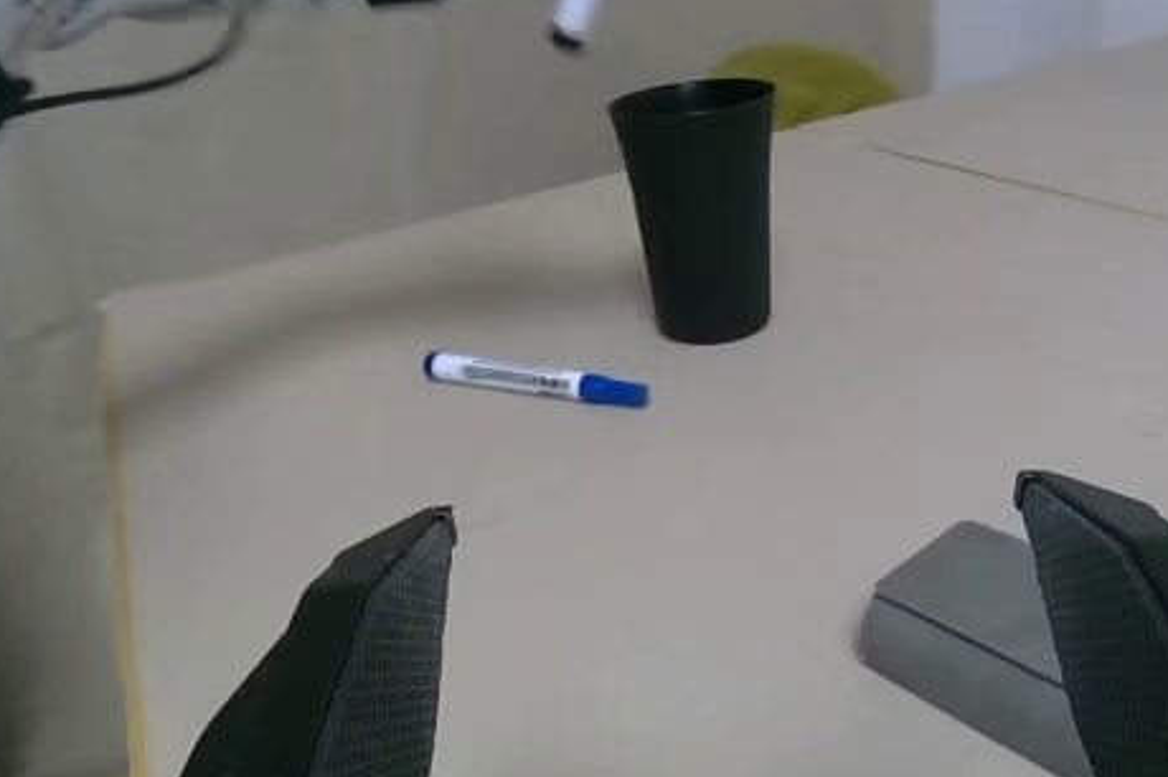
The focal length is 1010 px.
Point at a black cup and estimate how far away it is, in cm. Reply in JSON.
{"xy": [694, 140], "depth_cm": 47.7}
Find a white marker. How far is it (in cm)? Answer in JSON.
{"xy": [453, 369], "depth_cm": 52.4}
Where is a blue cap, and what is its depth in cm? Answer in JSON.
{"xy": [600, 389], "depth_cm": 48.5}
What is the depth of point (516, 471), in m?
0.444
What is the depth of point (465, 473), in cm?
44.8
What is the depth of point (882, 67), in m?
1.327
